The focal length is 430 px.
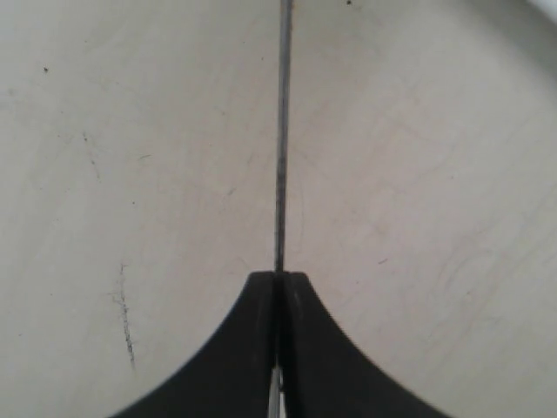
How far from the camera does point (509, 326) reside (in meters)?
0.217

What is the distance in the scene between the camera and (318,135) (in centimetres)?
19.9

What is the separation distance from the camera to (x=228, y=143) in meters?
0.205

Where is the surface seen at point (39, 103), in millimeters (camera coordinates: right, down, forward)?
(-114, -42, 208)

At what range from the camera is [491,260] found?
209 millimetres

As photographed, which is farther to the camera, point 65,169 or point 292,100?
point 65,169

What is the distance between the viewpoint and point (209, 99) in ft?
0.655

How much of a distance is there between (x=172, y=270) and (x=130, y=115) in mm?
83

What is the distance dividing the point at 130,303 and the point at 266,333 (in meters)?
0.175

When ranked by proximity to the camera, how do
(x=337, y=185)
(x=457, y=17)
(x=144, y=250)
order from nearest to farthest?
(x=457, y=17) < (x=337, y=185) < (x=144, y=250)

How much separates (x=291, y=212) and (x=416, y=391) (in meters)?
0.121

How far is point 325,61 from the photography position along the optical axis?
0.621 feet

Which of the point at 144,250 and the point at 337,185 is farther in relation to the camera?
the point at 144,250

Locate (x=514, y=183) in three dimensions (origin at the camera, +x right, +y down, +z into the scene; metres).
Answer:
(0.108, -0.003, 0.197)

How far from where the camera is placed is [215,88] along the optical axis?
0.198 meters

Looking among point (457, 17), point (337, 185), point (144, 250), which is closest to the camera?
point (457, 17)

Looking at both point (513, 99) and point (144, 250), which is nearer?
point (513, 99)

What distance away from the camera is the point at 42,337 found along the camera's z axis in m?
0.249

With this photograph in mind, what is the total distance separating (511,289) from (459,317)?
2.8 cm

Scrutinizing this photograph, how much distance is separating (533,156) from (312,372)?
0.169 meters

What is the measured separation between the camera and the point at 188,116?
203 millimetres

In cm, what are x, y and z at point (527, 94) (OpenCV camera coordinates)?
(10.7, -4.1, 18.5)

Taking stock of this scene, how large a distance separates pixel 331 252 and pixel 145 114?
113 mm
